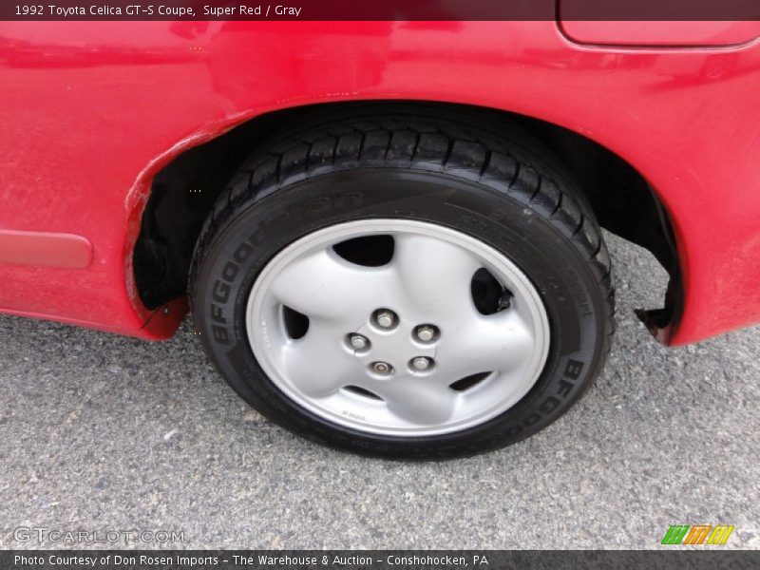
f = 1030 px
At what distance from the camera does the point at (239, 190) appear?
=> Approximately 141.4 centimeters.
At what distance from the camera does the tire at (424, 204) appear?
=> Approximately 135.7 centimeters.
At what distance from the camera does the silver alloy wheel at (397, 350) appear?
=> Approximately 150.9 centimeters.
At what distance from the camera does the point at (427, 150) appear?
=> Approximately 133.7 centimeters.
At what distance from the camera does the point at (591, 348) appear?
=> Approximately 146.9 centimeters.
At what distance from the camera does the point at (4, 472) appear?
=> Approximately 164.9 centimeters.
